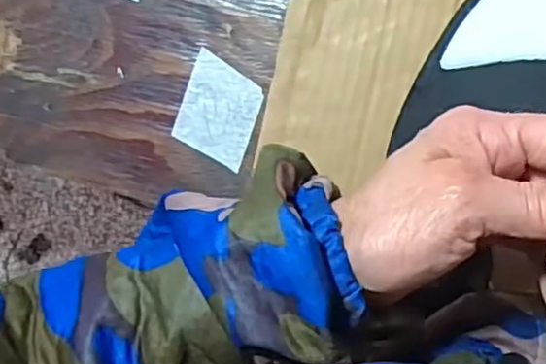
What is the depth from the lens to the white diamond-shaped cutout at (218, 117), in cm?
41.1
